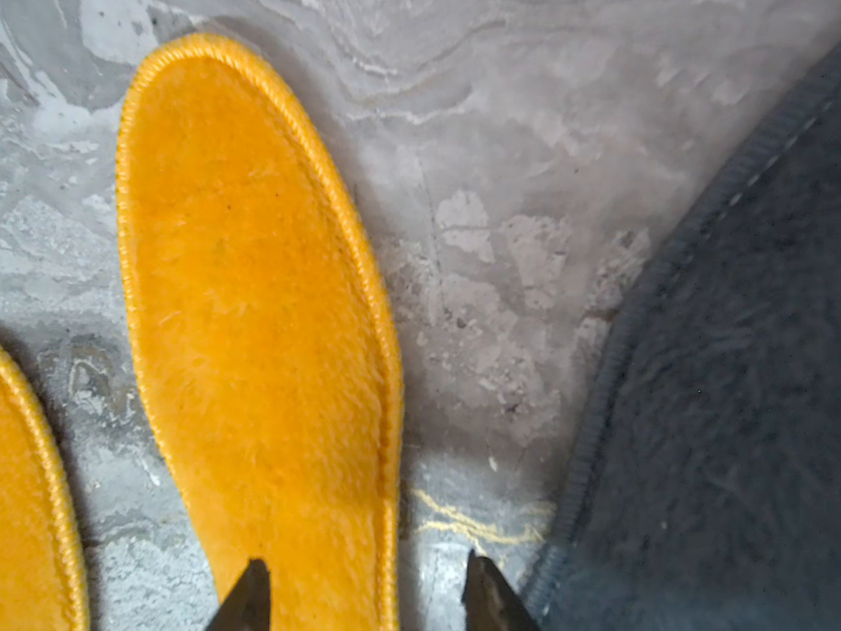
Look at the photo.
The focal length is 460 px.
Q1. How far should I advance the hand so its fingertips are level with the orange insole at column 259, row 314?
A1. 4.7 cm.

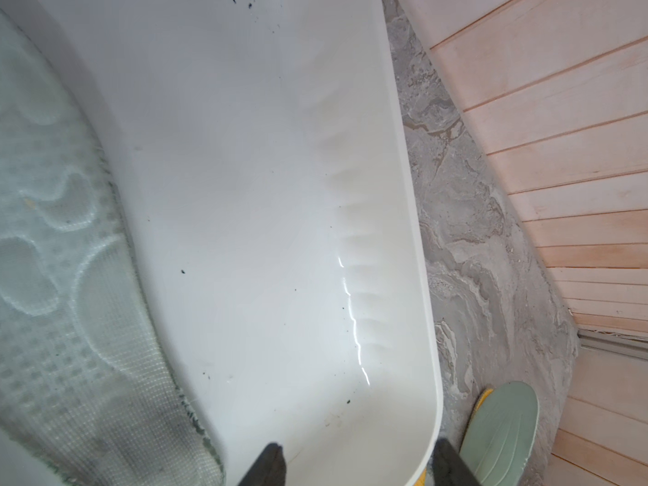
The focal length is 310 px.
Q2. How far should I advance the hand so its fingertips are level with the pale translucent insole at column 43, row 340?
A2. 5.0 cm.

